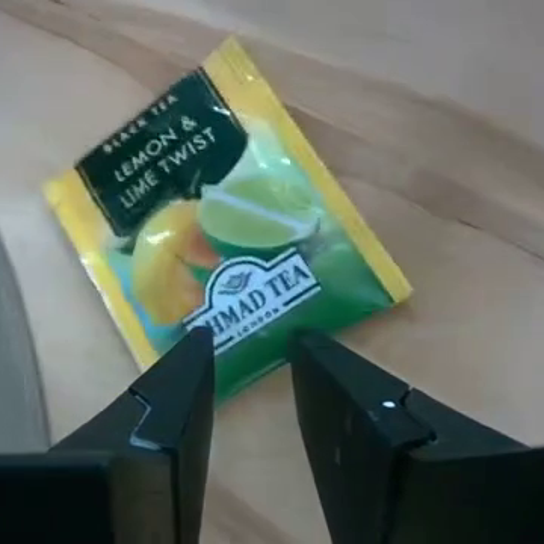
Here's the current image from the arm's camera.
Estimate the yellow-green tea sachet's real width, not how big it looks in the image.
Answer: For the yellow-green tea sachet, the width is 0.067 metres.
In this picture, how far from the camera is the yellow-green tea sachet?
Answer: The yellow-green tea sachet appears at a camera distance of 0.124 metres.
